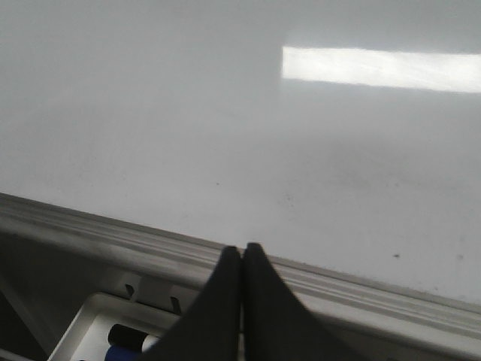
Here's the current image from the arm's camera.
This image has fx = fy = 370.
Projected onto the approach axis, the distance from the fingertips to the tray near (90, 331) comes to 138mm.
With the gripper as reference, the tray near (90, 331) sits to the left.
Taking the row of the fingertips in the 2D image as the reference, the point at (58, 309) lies below it.
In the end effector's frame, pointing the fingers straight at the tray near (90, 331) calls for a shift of 122mm to the left and 153mm down.
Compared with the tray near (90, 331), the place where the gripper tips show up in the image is higher.
